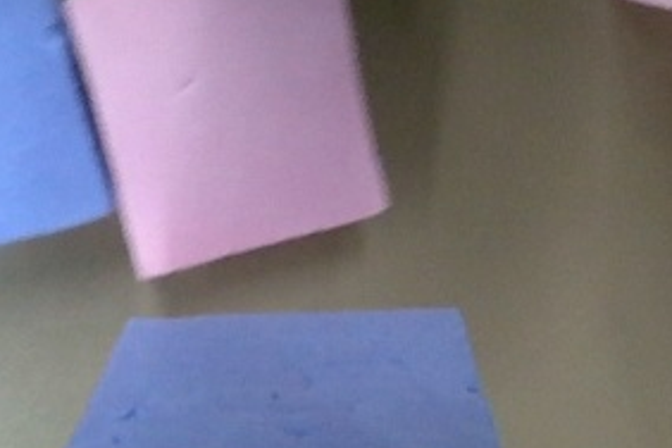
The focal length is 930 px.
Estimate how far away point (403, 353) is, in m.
0.153
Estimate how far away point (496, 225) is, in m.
0.288
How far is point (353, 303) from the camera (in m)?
0.281
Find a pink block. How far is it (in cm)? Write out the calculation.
Position in the image: (222, 72)
Opposite edges: (102, 139), (357, 70)
Size in pixels = √((357 − 102)² + (139 − 70)²) = 264 px
True size ≈ 5.9 cm
Depth = focal length × true size / size in pixels = 930 × 5.9 / 264 = 20.8 cm
